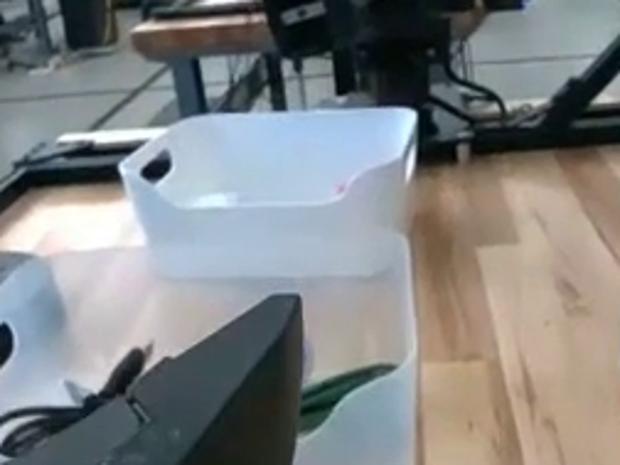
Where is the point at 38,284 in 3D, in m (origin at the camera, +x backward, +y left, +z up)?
(-0.432, 0.138, -0.026)

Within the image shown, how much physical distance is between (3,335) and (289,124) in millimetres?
300

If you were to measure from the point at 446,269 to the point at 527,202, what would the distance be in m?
0.130

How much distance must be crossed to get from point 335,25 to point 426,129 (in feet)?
0.602

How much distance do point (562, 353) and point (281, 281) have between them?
0.668ft

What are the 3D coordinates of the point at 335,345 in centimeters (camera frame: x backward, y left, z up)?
(-47.1, -1.6, -6.6)

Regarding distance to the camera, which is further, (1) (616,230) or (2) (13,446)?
(1) (616,230)

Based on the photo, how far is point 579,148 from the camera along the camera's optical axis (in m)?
0.735

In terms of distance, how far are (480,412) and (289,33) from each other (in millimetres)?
368

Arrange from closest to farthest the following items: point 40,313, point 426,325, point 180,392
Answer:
point 180,392 → point 40,313 → point 426,325

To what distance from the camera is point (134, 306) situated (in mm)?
551

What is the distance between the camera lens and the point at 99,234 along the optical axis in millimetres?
680

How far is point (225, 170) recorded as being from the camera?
0.672m

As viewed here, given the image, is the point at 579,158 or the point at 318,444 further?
the point at 579,158

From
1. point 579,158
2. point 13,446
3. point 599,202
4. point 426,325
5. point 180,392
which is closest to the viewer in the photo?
point 180,392

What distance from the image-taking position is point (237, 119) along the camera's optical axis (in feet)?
2.159

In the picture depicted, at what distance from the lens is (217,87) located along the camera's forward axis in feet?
7.247

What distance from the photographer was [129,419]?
0.237ft

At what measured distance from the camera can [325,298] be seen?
1.727ft

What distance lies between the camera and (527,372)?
0.417 meters

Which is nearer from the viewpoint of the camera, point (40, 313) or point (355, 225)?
point (40, 313)

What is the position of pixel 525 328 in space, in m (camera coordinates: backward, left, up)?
(-0.459, -0.127, -0.056)
